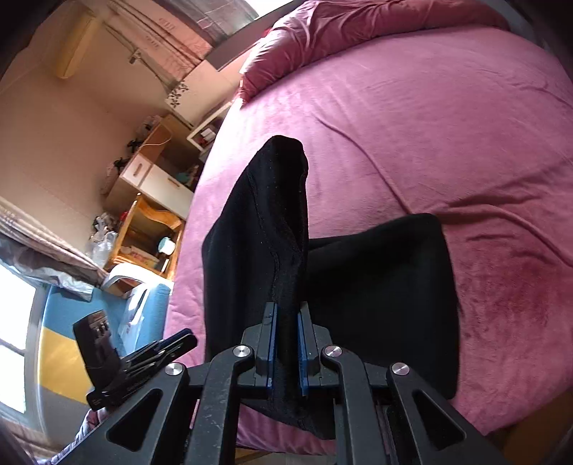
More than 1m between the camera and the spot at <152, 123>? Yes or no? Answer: Yes
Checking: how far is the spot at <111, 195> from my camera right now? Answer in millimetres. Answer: 1255mm
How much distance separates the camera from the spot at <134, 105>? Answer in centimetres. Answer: 146.6cm
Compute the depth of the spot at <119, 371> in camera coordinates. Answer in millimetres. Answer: 171mm
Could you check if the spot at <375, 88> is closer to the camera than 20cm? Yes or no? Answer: No
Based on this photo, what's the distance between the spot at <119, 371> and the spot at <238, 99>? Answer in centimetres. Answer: 138.6cm
